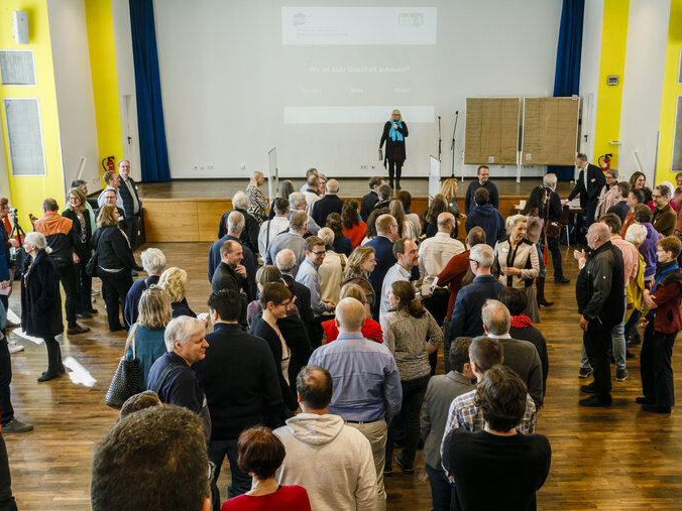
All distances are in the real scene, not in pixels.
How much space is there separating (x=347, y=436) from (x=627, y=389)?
4260 millimetres

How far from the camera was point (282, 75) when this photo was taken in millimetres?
14573

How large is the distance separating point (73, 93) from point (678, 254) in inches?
415

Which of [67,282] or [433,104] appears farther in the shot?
[433,104]

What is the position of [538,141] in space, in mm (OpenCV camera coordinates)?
(4022, -2320, 14109)

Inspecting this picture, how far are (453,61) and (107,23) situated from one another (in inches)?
267

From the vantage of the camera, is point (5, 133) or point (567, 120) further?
point (567, 120)

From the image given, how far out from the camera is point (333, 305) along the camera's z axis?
5.47 metres

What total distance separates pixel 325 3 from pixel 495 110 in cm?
405

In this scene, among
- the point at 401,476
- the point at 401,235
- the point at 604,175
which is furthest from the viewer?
the point at 604,175

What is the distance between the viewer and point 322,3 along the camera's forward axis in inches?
558

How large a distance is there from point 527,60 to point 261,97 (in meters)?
5.56

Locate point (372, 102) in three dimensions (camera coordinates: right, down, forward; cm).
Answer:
(67, -321, 1469)

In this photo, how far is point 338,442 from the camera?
113 inches

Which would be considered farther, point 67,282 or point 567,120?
point 567,120

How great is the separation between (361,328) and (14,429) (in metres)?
3.35

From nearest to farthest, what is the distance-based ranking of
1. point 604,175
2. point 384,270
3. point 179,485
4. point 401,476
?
point 179,485, point 401,476, point 384,270, point 604,175

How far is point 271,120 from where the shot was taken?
14838mm

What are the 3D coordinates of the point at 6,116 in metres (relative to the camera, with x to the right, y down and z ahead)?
(-5.35, -2.22, 11.46)

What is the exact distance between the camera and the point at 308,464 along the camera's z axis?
2.84 m

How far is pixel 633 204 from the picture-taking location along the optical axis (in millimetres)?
8126

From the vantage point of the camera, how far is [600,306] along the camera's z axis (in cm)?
554

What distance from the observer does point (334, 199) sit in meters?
8.06
